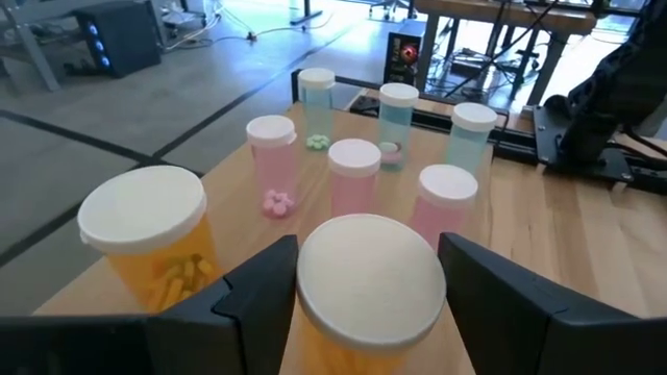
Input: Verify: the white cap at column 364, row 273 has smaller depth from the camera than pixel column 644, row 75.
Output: Yes
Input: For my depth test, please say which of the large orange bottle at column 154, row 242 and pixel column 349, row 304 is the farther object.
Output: The large orange bottle at column 154, row 242
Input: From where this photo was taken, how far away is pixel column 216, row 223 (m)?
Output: ~0.212 m
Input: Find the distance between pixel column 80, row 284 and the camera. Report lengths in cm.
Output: ~17.4 cm
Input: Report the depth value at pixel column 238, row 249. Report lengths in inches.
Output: ~7.7 in
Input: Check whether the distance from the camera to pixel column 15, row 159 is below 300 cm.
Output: Yes
